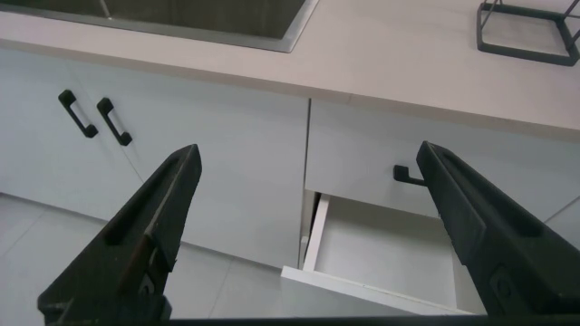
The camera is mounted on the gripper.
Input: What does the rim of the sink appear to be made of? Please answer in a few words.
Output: Metal, possibly stainless steel.
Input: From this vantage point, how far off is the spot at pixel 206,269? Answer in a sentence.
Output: From the lens, the spot at pixel 206,269 is about 0.86 m away.
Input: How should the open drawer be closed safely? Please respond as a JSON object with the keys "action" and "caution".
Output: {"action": "Push the front of the drawer gently and evenly towards the cabinet until it is shut.", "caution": "Keep fingers and gripper jaws clear of the closing gap."}
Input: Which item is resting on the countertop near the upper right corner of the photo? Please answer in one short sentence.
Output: A dark wire-frame object is resting on the countertop.
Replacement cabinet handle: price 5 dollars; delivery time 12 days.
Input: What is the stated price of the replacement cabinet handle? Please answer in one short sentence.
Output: The stated price of the replacement cabinet handle is 5 dollars.
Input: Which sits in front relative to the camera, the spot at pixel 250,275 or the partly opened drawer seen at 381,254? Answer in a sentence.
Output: In this photo, of the spot at pixel 250,275 and the partly opened drawer seen at 381,254, the one closer to the camera is the partly opened drawer seen at 381,254.
